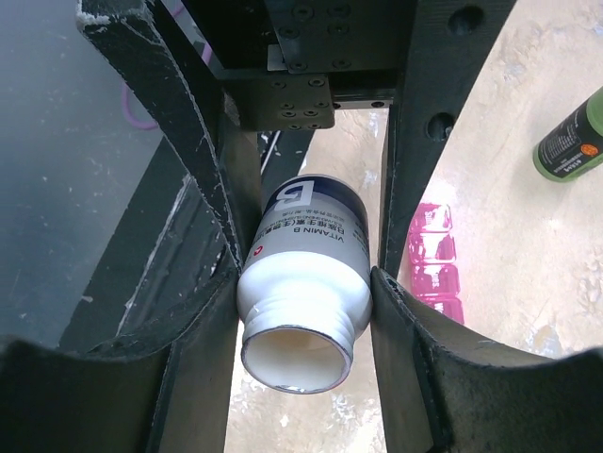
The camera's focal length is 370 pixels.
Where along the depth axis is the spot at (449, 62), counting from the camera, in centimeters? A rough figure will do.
10 centimeters.
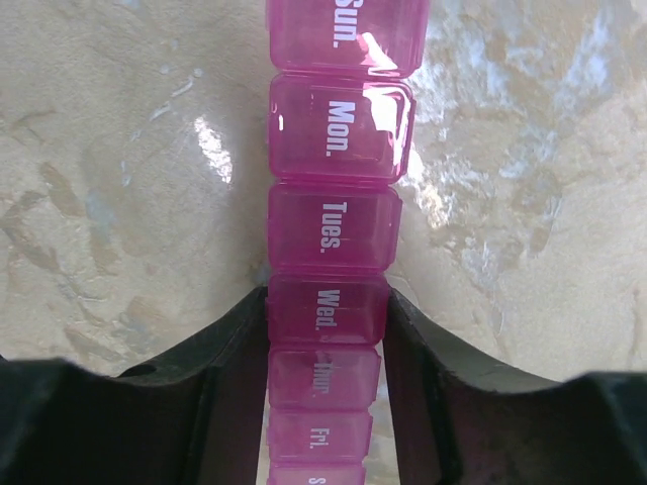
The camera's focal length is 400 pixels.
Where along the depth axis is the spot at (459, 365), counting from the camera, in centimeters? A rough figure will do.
8 centimeters.
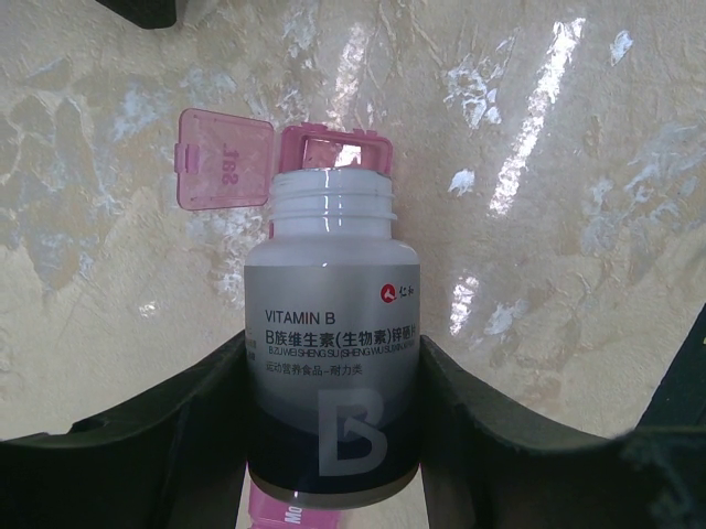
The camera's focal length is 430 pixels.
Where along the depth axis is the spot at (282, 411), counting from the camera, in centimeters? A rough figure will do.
11 centimeters.
